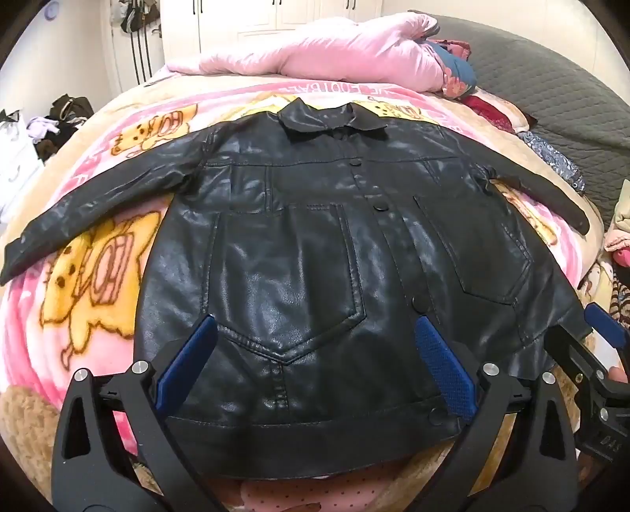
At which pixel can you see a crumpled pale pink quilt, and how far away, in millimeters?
(315, 51), 665 millimeters

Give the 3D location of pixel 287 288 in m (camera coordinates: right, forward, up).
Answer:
(-0.021, 0.184, -0.028)

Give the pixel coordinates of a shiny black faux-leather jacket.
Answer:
[315, 244]

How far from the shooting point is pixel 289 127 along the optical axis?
1.190ft

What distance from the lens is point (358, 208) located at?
24.8 cm

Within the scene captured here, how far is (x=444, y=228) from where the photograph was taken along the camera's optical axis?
23.4 cm

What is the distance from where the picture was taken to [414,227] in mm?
232

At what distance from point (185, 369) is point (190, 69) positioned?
1566 mm

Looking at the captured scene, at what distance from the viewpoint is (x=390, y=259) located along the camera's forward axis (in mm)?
208

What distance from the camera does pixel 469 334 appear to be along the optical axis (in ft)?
0.562

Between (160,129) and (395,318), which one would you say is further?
(160,129)

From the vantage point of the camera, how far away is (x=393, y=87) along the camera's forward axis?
0.677 m

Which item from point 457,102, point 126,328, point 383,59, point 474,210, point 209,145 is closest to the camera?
point 126,328

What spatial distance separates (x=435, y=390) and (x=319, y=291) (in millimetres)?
123

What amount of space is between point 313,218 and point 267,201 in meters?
0.063

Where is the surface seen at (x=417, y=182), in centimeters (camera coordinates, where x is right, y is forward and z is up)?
(14.1, 30.4, 9.4)

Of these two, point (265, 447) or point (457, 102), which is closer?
point (265, 447)

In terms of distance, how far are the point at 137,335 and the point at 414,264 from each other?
0.241 meters

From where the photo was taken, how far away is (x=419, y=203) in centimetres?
26.1
